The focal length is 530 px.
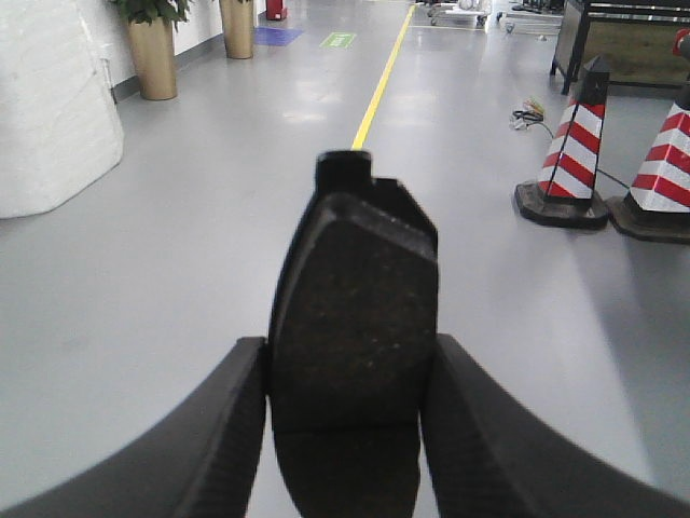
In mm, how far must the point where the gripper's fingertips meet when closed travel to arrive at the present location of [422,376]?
34

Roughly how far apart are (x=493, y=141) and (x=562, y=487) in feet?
10.346

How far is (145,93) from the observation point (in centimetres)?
356.6

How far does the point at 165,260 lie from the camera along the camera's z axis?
195.5 cm

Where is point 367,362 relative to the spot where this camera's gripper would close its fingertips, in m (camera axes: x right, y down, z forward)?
(0.006, 0.003, 0.024)

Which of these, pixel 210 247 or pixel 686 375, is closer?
pixel 686 375

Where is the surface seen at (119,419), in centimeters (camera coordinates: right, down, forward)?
(-56.8, 44.7, 134.5)

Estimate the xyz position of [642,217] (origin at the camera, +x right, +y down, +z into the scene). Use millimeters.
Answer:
(1227, -100, 2212)

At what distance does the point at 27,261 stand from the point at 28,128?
1.733 ft

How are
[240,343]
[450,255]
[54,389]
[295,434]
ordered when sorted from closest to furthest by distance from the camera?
[240,343]
[295,434]
[54,389]
[450,255]

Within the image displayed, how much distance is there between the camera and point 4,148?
207.7 cm

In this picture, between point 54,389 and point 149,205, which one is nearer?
point 54,389

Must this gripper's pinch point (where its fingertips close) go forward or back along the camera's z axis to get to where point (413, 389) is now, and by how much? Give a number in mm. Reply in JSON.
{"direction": "forward", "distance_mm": 27}

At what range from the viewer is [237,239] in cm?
209.1

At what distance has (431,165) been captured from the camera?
274.9 centimetres

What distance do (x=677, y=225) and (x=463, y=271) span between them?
98.6 centimetres

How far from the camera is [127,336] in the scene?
1606 millimetres

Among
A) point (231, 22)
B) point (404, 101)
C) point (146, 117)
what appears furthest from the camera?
point (231, 22)

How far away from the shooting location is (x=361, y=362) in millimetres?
144

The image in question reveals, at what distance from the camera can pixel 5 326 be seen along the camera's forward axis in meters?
1.640

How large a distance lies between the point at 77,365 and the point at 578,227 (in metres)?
1.911

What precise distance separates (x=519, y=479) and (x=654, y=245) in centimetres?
238.7

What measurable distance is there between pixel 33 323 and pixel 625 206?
231.5 cm

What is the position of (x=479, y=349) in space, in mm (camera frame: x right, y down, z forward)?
(400, 321, 1589)

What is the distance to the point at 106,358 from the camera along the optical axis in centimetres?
152.7

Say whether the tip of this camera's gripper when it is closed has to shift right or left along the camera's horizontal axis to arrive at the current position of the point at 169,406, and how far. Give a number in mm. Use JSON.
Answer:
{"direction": "left", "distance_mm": 454}

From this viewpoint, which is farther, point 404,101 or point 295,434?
point 404,101
